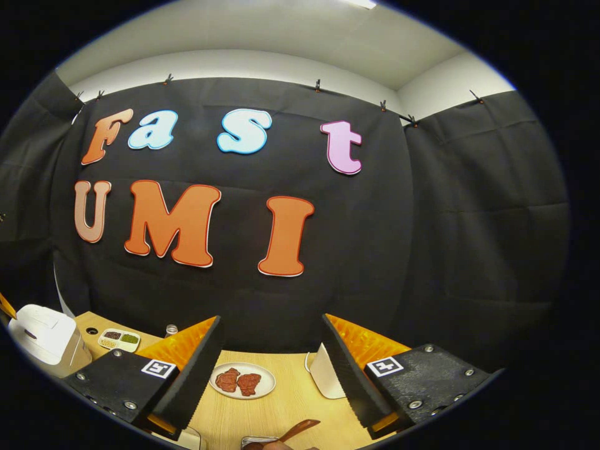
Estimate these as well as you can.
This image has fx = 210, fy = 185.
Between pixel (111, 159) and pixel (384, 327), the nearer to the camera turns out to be pixel (111, 159).
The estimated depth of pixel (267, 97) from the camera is 25.5 in.
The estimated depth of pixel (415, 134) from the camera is 31.8 in.
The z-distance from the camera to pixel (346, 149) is 28.3 in.
